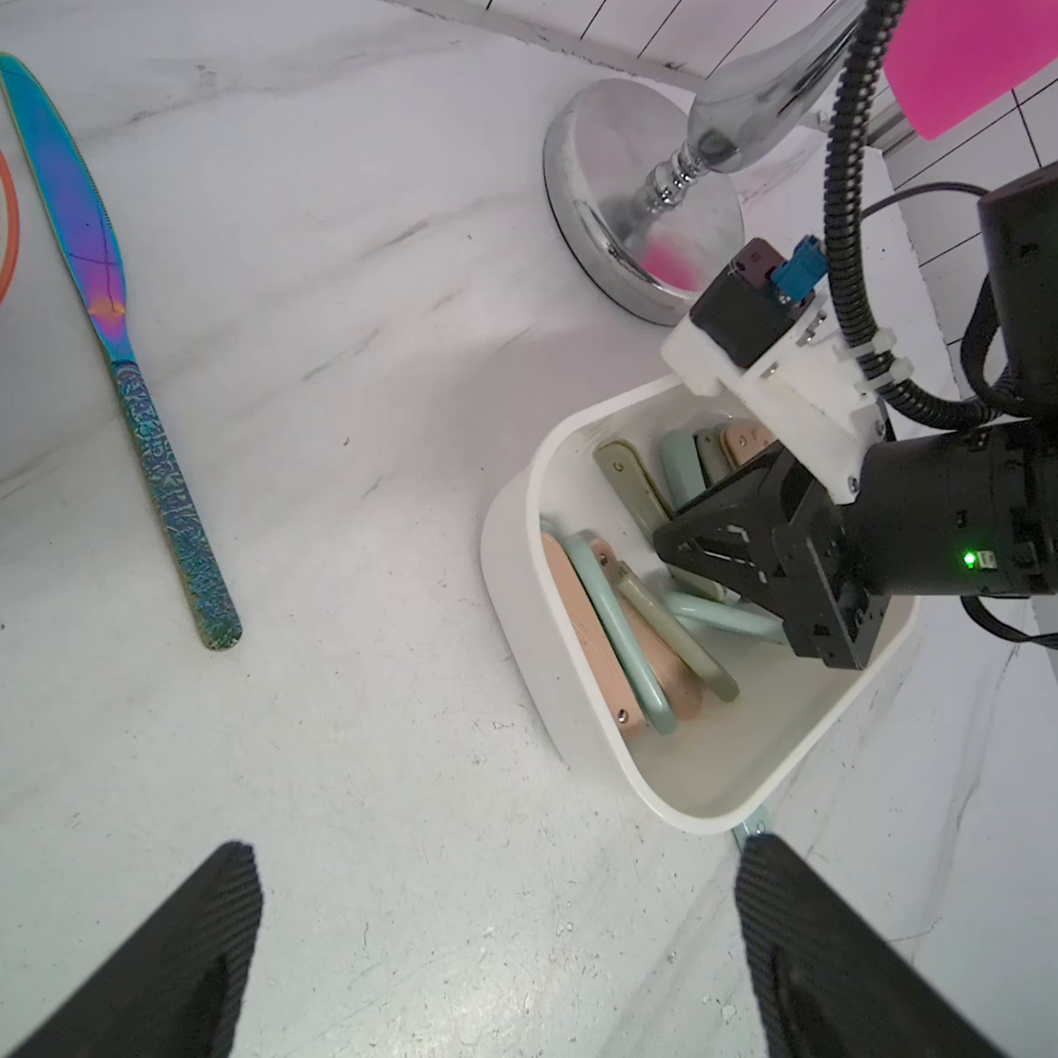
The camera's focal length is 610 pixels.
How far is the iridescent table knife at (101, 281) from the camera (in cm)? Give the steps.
True span ≈ 21.9 cm
Opposite edges: (21, 62), (234, 643)
Apparent span = √((234 - 21)² + (643 - 62)²) = 619 px
Distance from the camera = focal length · true span / apparent span = 610 · 21.9 / 619 = 21.6 cm
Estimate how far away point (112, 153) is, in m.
0.241
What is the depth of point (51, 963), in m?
0.181
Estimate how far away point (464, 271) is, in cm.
31.2
